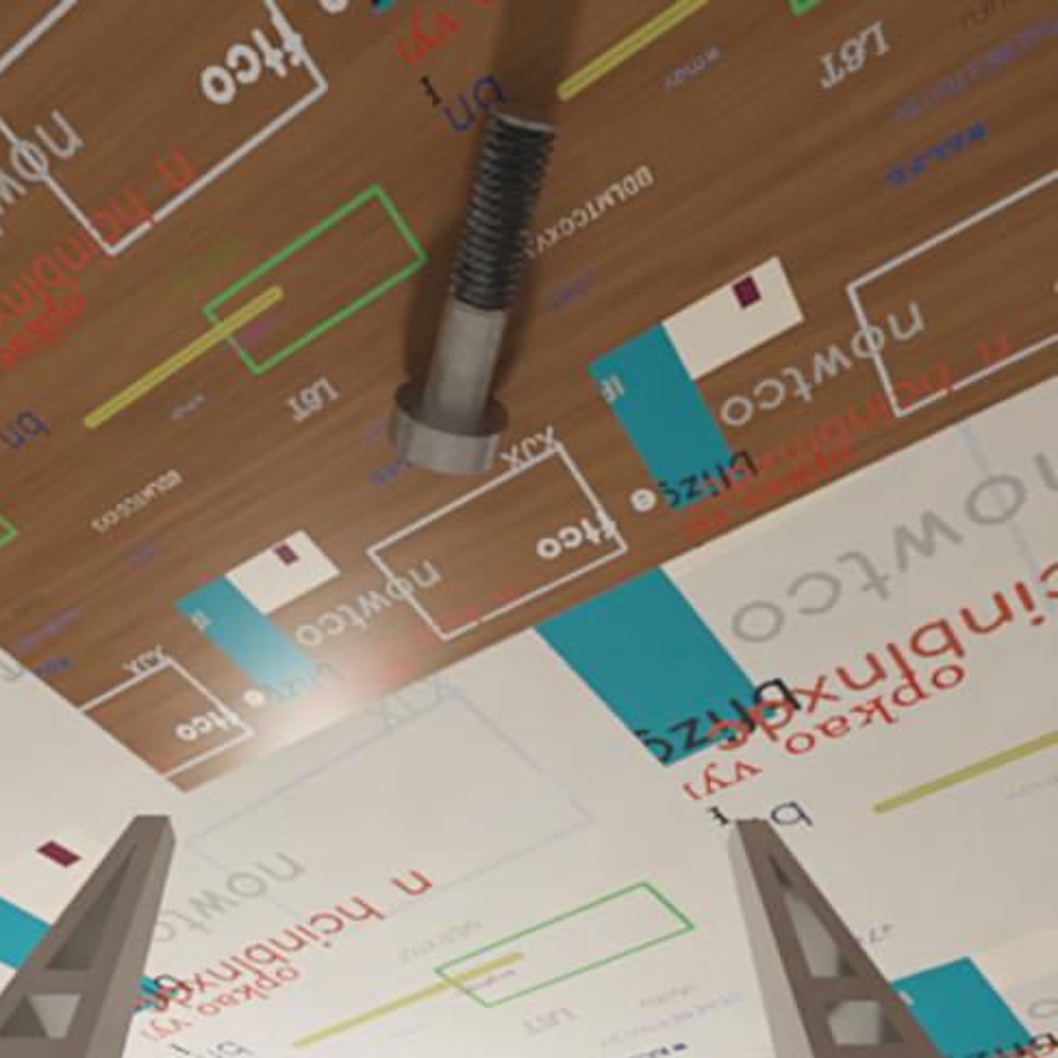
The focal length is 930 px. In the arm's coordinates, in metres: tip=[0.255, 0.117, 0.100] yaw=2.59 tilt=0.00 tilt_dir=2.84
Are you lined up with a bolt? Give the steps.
Bolt: pixel (476, 305)
Where the gripper would land: (452, 336)
Gap right in the image ≈ 0.007 m
Gap up in the image ≈ 0.009 m
Image right, in the arm's axes = (cos(yaw), sin(yaw)) = (cos(2.59), sin(2.59)) = (-0.852, 0.524)
Image up, in the arm's axes = (-sin(yaw), cos(yaw)) = (-0.524, -0.852)
Move = gap right × image right + gap up × image up = 0.007 × (-0.852, 0.524) + 0.009 × (-0.524, -0.852) = (-0.011, -0.004) m
New position = tip + move = (0.255, 0.117) + (-0.011, -0.004) = (0.244, 0.113) m
Distance to move = √((-0.011)² + (-0.004)²) = 0.012 m
Lined up (within 0.02 m)? 0.012 < 0.02, so yes
